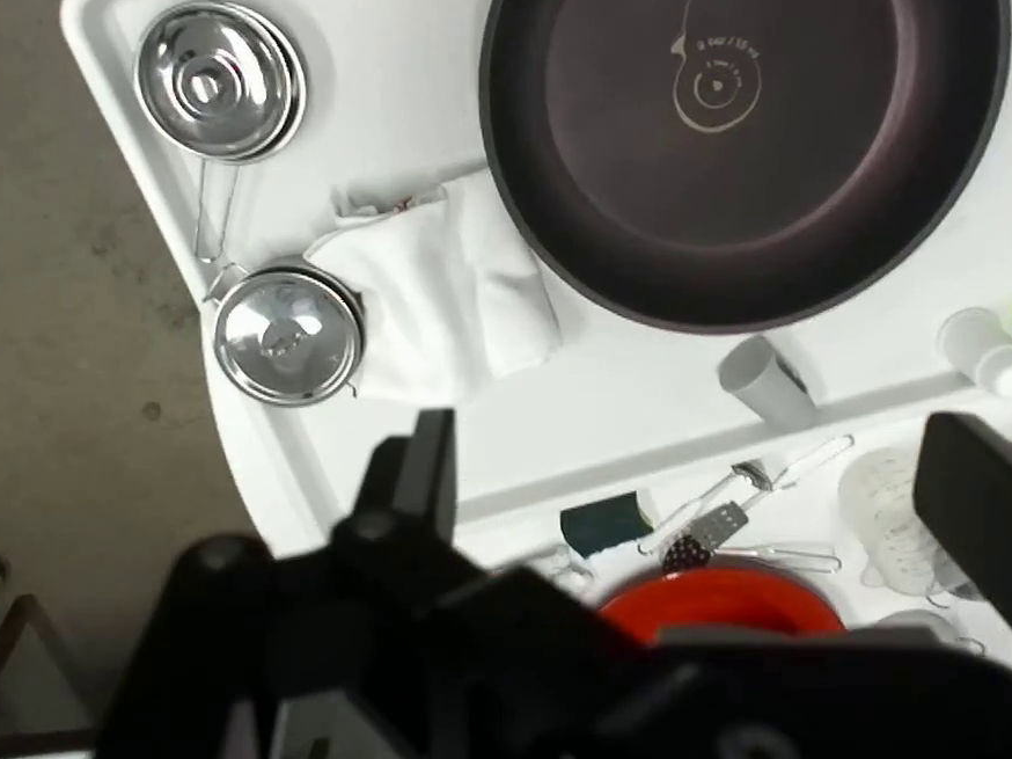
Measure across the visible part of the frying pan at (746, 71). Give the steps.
Real span ≈ 29.8 cm
Edge pixels: (483, 128), (990, 128)
Span in the image = 990 - 483 = 507 px
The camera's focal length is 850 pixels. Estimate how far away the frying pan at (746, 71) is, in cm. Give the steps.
Distance = focal length × real span / span in the image = 850 × 29.8 / 507 = 50.0 cm
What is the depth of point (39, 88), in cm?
127.3
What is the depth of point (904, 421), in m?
0.650
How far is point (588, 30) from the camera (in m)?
0.538
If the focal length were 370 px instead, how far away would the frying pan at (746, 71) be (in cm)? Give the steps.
Distance = focal length × real span / span in the image = 370 × 29.8 / 507 = 21.7 cm
